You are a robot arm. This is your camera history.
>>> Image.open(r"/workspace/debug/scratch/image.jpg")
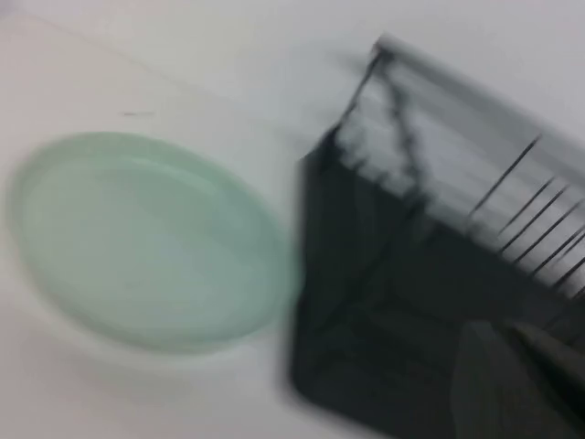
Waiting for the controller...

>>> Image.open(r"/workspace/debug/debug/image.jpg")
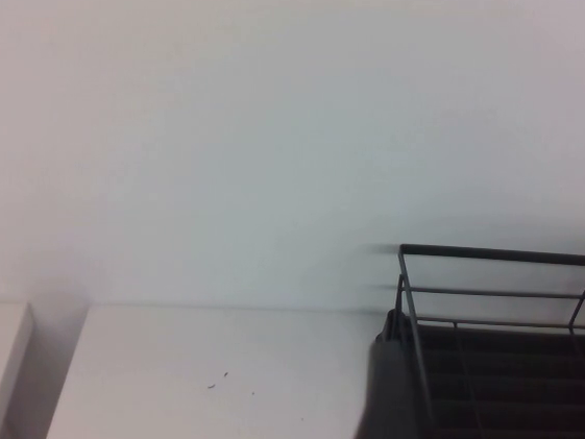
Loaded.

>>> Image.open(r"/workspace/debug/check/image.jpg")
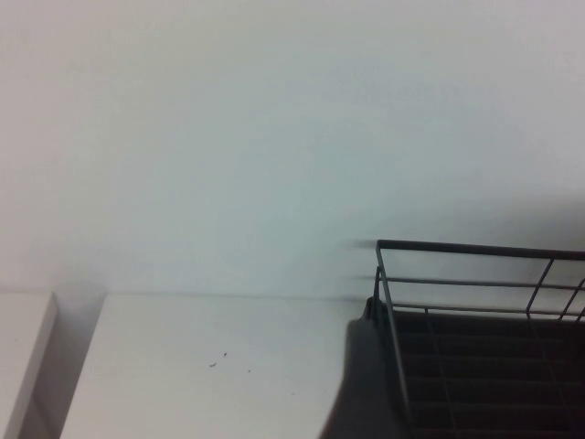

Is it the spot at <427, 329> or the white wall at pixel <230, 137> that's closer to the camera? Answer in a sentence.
Of the spot at <427, 329> and the white wall at pixel <230, 137>, the lower depth value goes to the white wall at pixel <230, 137>.
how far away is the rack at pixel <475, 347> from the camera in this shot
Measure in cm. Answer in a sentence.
From the viewpoint of this photo, the rack at pixel <475, 347> is 64.9 centimetres away.
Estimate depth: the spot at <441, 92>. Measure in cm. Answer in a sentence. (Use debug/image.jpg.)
From the lens, the spot at <441, 92> is about 51.0 centimetres away.
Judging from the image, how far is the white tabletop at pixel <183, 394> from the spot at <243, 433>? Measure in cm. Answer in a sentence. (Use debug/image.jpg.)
The distance of the white tabletop at pixel <183, 394> from the spot at <243, 433> is about 7.2 centimetres.
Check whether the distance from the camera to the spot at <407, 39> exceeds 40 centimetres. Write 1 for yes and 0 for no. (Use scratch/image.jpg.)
1
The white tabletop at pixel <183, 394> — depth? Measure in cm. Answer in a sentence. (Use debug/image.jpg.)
Along the camera's viewing axis, the white tabletop at pixel <183, 394> is 60.3 centimetres out.
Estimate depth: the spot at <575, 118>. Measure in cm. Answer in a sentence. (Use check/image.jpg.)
The spot at <575, 118> has a depth from the camera of 52.1 centimetres.
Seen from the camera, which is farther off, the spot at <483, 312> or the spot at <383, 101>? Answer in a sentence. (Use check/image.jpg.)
Of the spot at <483, 312> and the spot at <383, 101>, the more remote from the camera is the spot at <483, 312>.
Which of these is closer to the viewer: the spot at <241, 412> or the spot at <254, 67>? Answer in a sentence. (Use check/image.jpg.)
When the spot at <241, 412> and the spot at <254, 67> are compared by distance to the camera, the closer is the spot at <254, 67>.
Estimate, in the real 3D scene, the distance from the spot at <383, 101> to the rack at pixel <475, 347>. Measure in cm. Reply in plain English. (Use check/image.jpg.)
Straight-line distance, the spot at <383, 101> to the rack at pixel <475, 347>: 31.9 centimetres.
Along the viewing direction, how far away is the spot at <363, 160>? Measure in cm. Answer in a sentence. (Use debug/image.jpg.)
The distance from the camera to the spot at <363, 160> is 55.4 centimetres.
